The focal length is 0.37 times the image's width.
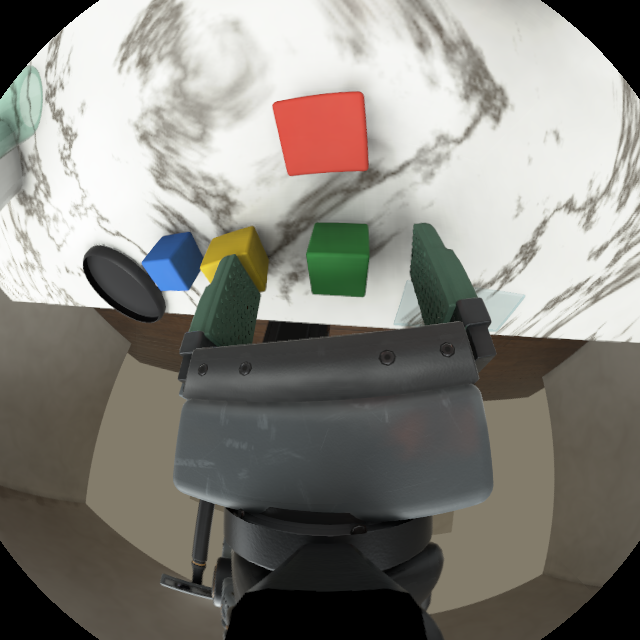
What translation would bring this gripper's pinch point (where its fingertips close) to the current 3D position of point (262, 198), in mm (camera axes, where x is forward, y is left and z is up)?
(1, 39, 43)

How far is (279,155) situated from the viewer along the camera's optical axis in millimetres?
104

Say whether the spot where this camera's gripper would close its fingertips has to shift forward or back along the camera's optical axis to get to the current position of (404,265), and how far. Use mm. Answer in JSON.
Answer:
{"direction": "forward", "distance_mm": 31}

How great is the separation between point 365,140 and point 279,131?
0.108 feet

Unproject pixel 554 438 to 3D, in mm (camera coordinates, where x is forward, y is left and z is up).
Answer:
(1693, -3136, -1585)

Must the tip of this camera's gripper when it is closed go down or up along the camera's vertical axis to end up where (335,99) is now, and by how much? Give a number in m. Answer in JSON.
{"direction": "up", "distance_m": 0.045}

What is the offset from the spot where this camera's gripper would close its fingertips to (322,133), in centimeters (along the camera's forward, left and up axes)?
(-5.9, 0.3, 3.7)

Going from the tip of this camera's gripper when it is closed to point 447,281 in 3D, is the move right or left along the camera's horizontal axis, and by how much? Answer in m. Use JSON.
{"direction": "right", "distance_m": 0.045}

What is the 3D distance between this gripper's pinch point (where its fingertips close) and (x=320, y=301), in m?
0.080

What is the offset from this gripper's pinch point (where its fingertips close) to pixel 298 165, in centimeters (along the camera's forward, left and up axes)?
(-4.7, 1.2, 3.0)

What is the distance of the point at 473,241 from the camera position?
12.9cm

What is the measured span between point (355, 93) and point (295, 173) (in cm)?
4.2

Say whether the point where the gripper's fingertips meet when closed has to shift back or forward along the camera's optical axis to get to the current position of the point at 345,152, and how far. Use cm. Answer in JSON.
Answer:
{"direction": "back", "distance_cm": 5.4}

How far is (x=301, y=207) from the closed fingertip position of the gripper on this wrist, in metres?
0.040

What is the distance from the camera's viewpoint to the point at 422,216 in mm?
124

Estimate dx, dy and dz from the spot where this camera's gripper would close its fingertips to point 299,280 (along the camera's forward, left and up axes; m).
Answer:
(0.059, 0.020, -0.001)

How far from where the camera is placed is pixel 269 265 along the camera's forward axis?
0.579 ft

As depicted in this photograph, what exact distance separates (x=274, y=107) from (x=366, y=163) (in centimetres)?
4.2

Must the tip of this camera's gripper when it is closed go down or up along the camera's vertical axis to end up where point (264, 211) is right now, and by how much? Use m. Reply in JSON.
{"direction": "up", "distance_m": 0.037}

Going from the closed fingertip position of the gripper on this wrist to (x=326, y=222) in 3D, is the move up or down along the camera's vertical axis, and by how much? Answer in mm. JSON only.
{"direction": "up", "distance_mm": 28}
